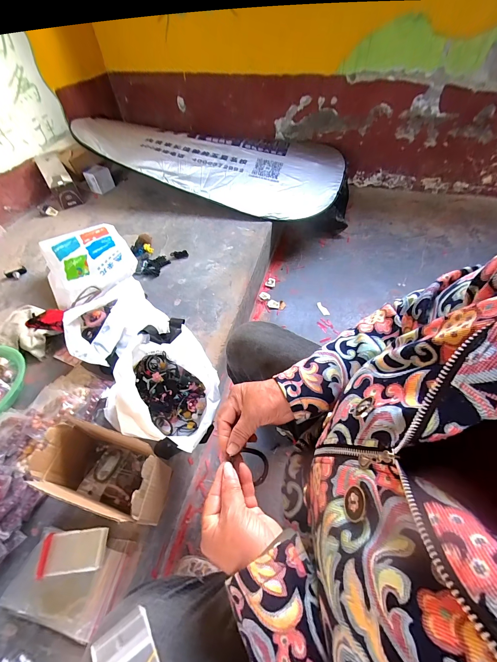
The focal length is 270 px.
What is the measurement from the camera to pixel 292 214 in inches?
48.55

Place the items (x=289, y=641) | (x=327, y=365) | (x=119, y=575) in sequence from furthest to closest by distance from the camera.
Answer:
(x=119, y=575)
(x=327, y=365)
(x=289, y=641)

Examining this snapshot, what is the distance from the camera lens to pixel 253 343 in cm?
48.5

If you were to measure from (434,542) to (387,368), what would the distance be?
15.0 centimetres

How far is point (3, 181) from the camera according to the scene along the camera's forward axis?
1.24m

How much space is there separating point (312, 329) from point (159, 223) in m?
0.86

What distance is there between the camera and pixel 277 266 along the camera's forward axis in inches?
52.51

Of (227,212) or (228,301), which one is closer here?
(228,301)

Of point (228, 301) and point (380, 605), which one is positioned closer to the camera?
point (380, 605)

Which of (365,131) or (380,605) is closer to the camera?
(380,605)

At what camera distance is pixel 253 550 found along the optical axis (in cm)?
24.0

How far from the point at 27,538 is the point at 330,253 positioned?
145.5cm

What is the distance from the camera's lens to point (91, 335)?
753 mm

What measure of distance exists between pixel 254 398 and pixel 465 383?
22.4 cm

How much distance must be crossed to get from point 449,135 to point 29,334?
217.9 centimetres

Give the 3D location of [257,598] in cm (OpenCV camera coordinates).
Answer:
(0.7, 21.7, 21.8)

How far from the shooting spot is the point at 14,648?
1.472 ft

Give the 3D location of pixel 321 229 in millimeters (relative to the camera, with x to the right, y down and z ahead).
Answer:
(402, -562, 1483)

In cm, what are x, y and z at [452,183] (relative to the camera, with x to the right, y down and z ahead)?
(123.9, -89.7, 162.9)

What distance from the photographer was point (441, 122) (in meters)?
1.44

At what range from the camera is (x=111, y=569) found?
0.51 m

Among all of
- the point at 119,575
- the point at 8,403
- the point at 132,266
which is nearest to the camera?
the point at 119,575

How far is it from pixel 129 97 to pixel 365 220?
1.77 m
